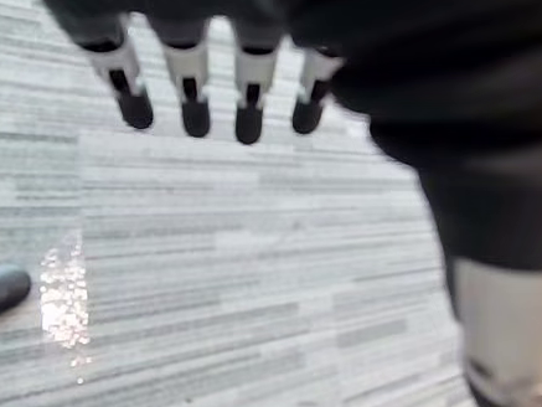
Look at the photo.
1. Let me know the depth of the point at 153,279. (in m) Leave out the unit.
0.594
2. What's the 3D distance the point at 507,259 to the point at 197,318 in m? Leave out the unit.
0.549
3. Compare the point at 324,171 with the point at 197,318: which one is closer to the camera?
point at 197,318
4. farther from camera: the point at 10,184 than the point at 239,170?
no
